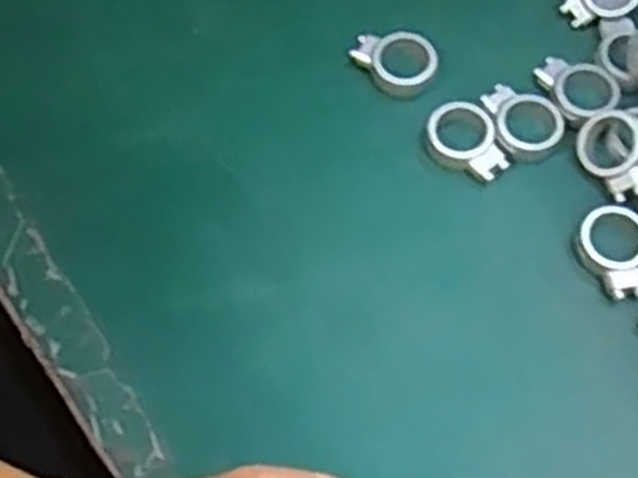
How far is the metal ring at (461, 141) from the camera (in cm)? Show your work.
Opposite edges: (426, 150), (503, 150)
Actual span ≈ 2.9 cm
Span in the image = 503 − 426 = 77 px
Focal length ≈ 910 px
Distance from the camera = focal length × actual span / span in the image = 910 × 2.9 / 77 = 34.3 cm
